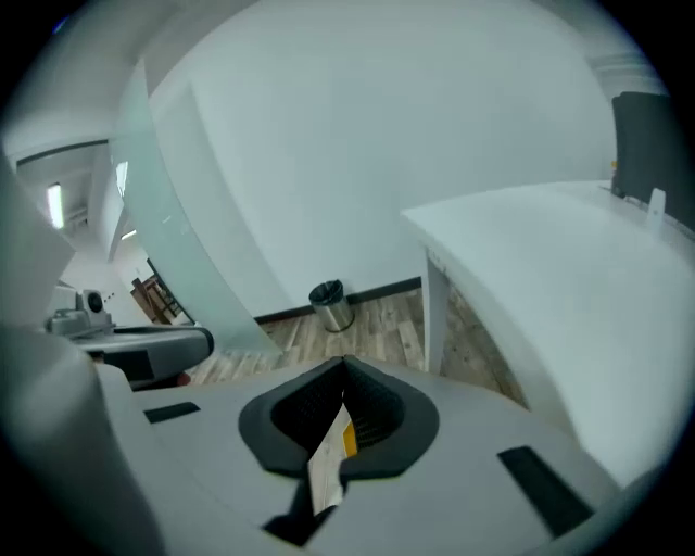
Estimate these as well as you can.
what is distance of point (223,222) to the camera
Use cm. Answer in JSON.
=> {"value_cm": 105.5}
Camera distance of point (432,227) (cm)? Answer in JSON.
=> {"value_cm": 22.3}
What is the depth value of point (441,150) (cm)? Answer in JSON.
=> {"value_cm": 74.6}
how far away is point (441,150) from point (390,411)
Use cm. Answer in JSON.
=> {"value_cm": 118.3}
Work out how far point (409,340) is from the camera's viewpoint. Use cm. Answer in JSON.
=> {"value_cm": 89.4}
